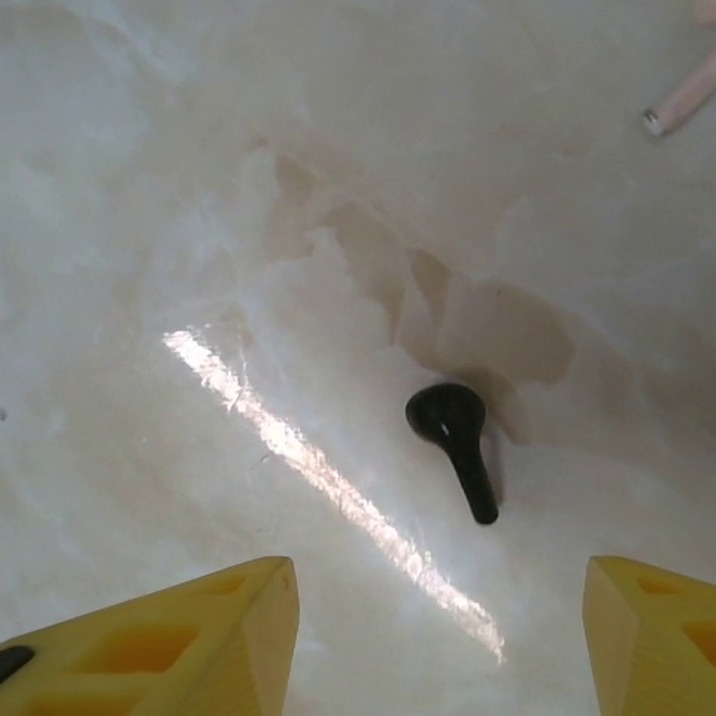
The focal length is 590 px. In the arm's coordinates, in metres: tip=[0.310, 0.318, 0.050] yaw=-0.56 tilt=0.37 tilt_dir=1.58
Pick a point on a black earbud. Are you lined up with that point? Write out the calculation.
Black earbud: at (454, 442)
Going straight down, the gripper lands at: (471, 508)
Offset right in the image ≈ -0.003 m
Offset up in the image ≈ 0.015 m
Image right, in the arm's axes = (cos(yaw), sin(yaw)) = (cos(-0.56), sin(-0.56)) = (0.847, -0.531)
Image up, in the arm's axes = (-sin(yaw), cos(yaw)) = (0.531, 0.847)
Move = offset right · image right + offset up · image up = -0.003 · (0.847, -0.531) + 0.015 · (0.531, 0.847) = (0.005, 0.014) m
Target = tip + move = (0.310, 0.318) + (0.005, 0.014) = (0.315, 0.332) m
Distance to move = √(0.005² + 0.014²) = 0.015 m
Lined up (within 0.02 m)? 0.015 < 0.02, so yes
